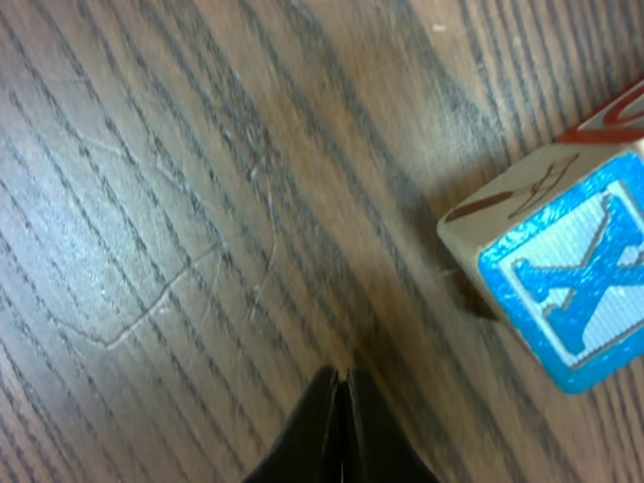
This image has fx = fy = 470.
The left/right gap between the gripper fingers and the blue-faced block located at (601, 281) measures 1.6 inches right.
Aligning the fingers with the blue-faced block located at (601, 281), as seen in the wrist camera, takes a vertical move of 1.3 inches up.
